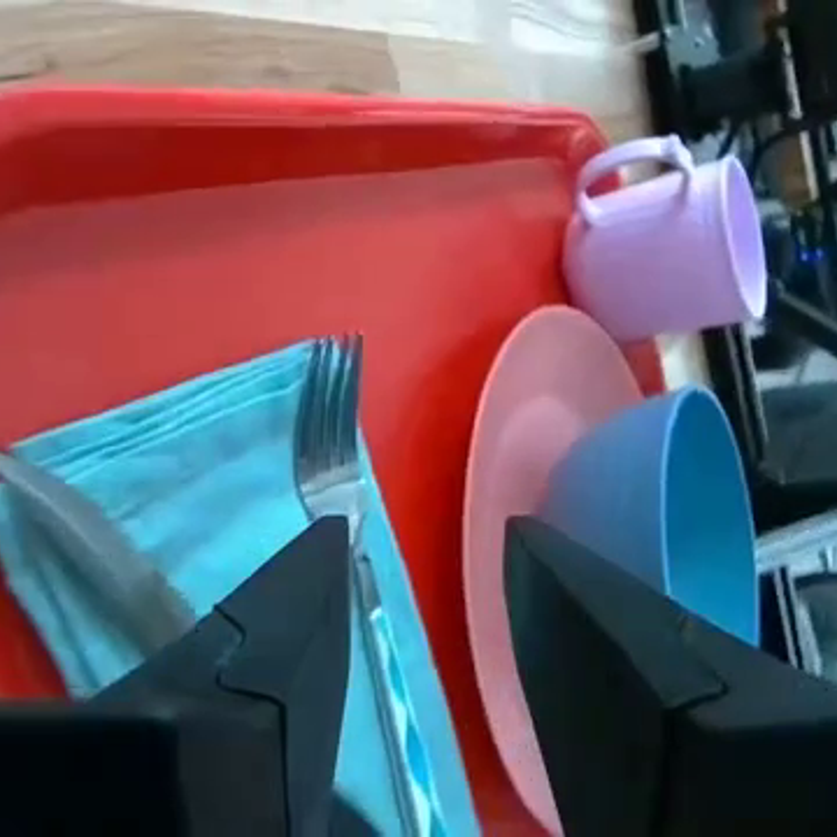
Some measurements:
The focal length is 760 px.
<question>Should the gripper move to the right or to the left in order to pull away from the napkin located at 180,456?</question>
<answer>right</answer>
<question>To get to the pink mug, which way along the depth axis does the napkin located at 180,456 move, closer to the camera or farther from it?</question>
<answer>farther</answer>
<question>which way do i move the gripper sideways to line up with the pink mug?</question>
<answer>right</answer>
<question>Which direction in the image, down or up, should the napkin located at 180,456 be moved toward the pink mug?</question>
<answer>up</answer>
